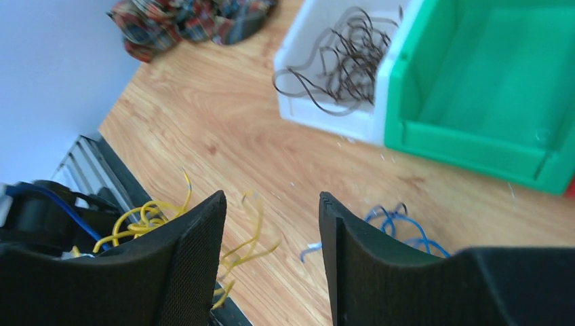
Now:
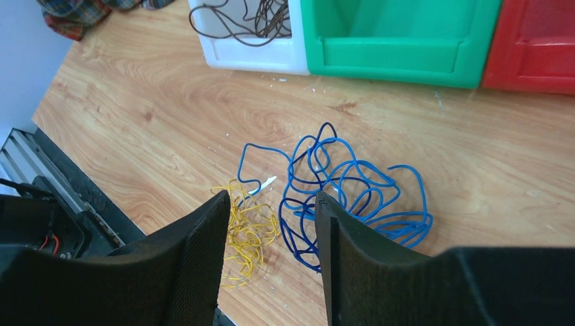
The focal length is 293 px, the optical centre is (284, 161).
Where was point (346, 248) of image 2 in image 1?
on the gripper
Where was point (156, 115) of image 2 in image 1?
[221, 150]
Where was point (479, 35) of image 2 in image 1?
[570, 155]
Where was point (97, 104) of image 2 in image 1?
[163, 128]
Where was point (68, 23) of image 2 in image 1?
[143, 49]
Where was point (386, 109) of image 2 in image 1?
[455, 190]
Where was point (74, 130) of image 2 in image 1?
[139, 148]
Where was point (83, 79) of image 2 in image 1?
[150, 100]
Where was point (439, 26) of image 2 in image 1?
[516, 118]
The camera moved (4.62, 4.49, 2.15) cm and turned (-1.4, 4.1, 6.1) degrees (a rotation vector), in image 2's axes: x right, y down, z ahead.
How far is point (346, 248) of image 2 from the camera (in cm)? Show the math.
Match in image 1: it moves with the camera, so can't triangulate
Estimated depth ≈ 7.9 cm
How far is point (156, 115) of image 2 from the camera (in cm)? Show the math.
Match in image 1: (221, 150)
Lens distortion: small
Without the rotation = (221, 150) rotated by (1.4, -4.1, -6.1) degrees = (197, 151)
Shift in x = 197 − 156 = 41 px
Pixels from centre = 197 − 284 = -87 px
Depth = (focal length × move right − pixels from centre × move ahead) ÷ shift = (293 × 4.62 − (-87) × 2.15) ÷ 41 = (1353.66 − (-187.05)) ÷ 41 = 1540.71 ÷ 41 = 37.6 cm
